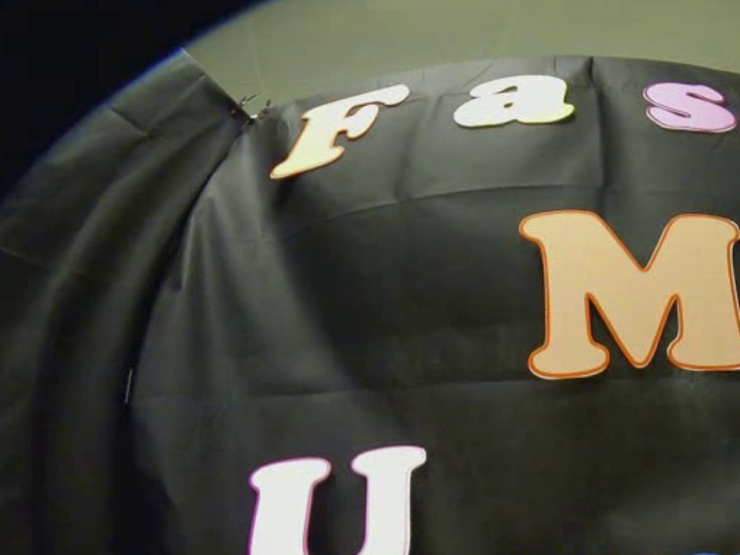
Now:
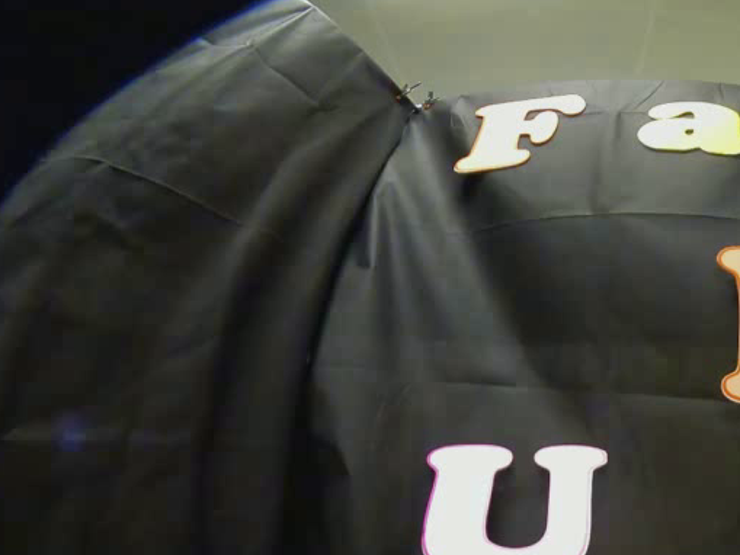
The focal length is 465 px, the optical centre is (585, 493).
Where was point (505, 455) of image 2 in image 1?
[322, 466]
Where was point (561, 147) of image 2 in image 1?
[375, 138]
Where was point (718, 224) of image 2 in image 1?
[527, 193]
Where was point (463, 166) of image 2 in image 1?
[278, 171]
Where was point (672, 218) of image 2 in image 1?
[478, 194]
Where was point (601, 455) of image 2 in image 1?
[419, 454]
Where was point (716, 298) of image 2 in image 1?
[521, 271]
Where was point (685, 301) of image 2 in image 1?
[489, 278]
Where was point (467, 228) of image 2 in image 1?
[279, 235]
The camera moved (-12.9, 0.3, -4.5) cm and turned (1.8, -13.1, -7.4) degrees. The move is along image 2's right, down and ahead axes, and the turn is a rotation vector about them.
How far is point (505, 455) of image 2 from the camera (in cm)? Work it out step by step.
In image 1: (322, 466)
Lens distortion: too large to triangulate
Estimated depth: about 86.5 cm
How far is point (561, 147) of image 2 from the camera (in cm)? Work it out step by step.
In image 1: (375, 138)
Lens distortion: too large to triangulate
Estimated depth: about 77.0 cm
